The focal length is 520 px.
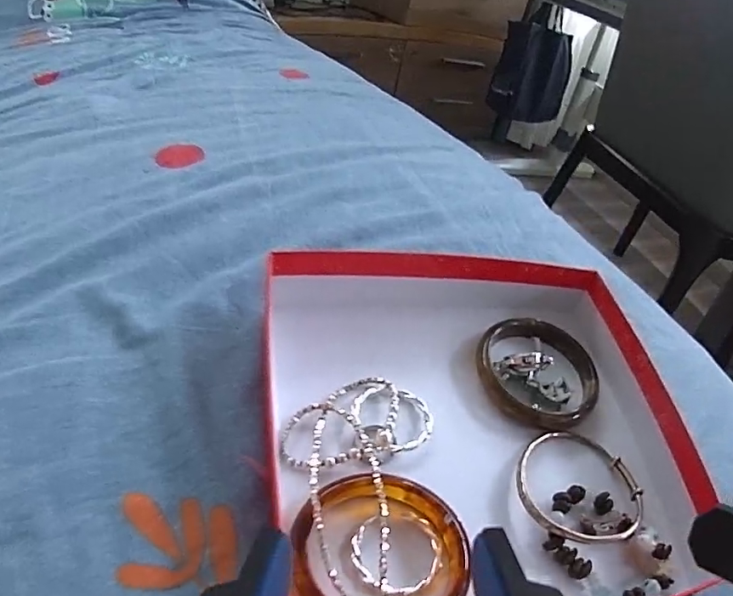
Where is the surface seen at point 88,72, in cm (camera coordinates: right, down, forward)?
(-38.2, -33.6, 61.4)

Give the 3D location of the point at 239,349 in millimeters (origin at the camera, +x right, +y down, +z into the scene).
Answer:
(-66, 25, 264)

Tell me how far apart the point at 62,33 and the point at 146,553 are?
1.045 metres

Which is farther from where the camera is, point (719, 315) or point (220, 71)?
point (719, 315)

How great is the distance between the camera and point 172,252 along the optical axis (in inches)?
12.54

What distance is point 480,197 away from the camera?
443mm

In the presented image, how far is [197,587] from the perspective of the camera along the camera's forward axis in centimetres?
16.8

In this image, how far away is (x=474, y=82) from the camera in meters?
1.735

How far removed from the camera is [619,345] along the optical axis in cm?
28.3

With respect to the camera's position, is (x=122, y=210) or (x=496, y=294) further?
(x=122, y=210)

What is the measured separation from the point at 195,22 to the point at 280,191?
763mm

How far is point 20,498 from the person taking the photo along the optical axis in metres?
0.178

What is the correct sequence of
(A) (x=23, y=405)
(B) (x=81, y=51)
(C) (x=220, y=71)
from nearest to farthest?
(A) (x=23, y=405) < (C) (x=220, y=71) < (B) (x=81, y=51)

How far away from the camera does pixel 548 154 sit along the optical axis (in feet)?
6.160

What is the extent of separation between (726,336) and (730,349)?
0.034 meters

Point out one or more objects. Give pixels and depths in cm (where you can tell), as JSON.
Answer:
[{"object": "grey chair", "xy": [704, 113], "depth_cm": 73.8}, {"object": "red box", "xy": [440, 263], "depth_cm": 29.4}, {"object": "silver chain", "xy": [355, 427]}, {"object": "dark brown bangle", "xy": [538, 411]}, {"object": "blue patterned bedspread", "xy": [7, 307], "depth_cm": 26.0}, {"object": "brown bead bracelet", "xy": [569, 558]}]

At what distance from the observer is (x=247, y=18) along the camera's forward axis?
3.307ft

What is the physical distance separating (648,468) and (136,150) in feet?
1.525
